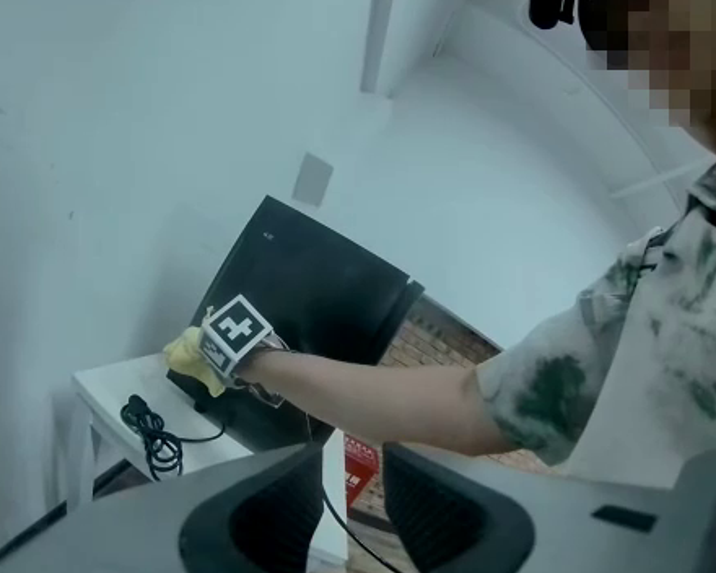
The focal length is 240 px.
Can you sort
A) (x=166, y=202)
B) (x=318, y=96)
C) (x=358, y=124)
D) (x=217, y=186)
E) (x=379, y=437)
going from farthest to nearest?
(x=358, y=124), (x=318, y=96), (x=217, y=186), (x=166, y=202), (x=379, y=437)

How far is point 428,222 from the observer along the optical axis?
50.83 inches

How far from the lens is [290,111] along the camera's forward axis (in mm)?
777

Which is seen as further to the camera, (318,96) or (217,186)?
(318,96)

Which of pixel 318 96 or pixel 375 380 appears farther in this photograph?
pixel 318 96

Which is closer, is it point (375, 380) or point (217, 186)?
point (375, 380)

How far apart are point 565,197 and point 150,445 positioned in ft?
7.690

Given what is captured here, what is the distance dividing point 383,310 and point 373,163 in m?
1.111

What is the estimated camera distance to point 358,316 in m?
0.463

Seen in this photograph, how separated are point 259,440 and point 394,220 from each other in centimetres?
114.3

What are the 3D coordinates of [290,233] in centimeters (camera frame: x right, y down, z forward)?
(-13.6, -10.9, 48.7)

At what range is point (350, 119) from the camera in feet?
3.758

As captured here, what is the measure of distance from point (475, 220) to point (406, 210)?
417mm

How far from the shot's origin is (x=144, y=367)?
0.441 metres

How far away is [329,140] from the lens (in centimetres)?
111.4

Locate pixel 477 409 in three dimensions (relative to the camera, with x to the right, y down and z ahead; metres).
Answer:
(0.123, 0.122, 0.215)

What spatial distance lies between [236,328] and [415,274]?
1065 millimetres

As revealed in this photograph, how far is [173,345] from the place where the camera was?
0.384 meters

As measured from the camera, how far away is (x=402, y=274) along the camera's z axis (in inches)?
18.83

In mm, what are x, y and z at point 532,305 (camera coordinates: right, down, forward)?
(1048, 88, 1298)

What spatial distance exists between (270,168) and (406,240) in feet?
2.376

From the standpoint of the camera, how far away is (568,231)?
4.621 feet

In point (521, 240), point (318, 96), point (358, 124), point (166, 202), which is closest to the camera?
point (166, 202)
